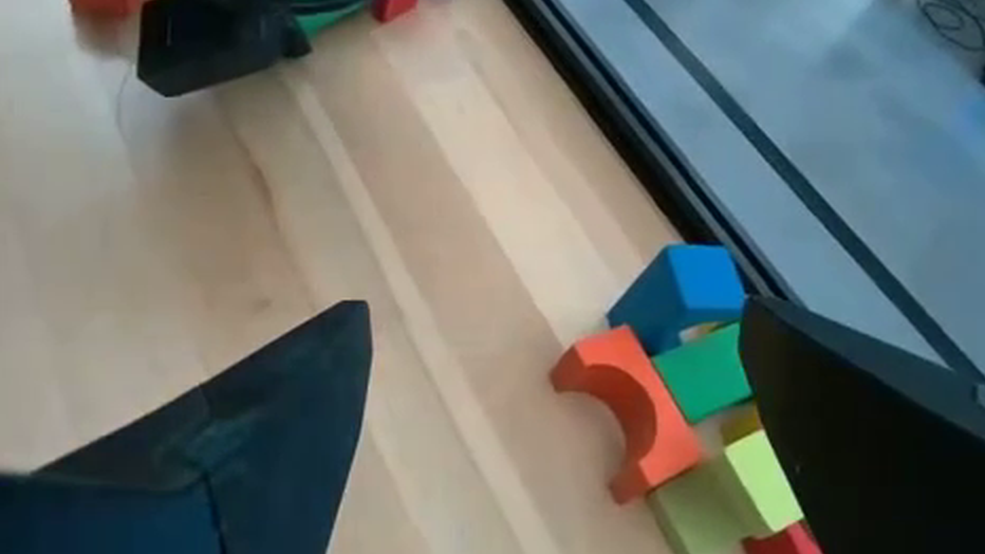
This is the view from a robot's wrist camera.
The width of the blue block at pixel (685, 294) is thirty millimetres.
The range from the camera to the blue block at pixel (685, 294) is two hundred sixty-seven millimetres.
